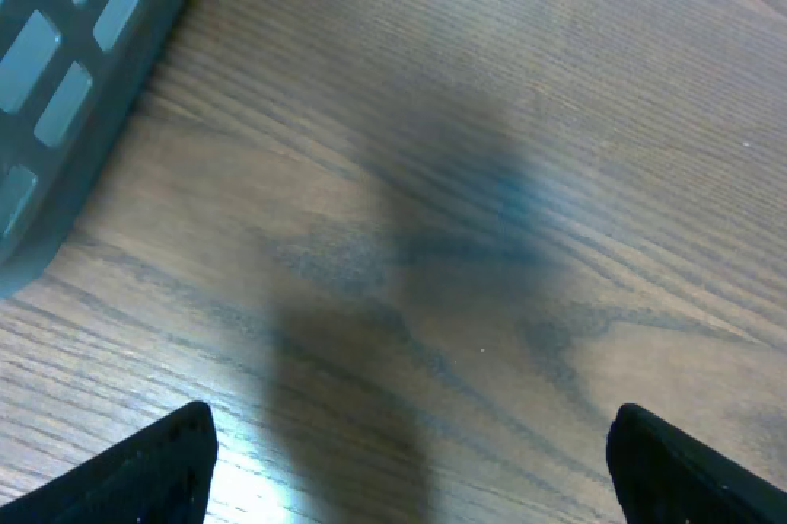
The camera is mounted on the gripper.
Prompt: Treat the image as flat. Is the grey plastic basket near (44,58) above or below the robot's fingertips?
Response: above

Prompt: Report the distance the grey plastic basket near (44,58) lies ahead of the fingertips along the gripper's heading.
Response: ~7.2 cm

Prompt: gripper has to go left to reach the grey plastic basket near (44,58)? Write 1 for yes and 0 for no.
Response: 1

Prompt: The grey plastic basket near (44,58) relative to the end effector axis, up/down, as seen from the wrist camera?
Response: 6.6 cm up

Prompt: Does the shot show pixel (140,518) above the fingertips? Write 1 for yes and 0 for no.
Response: 0

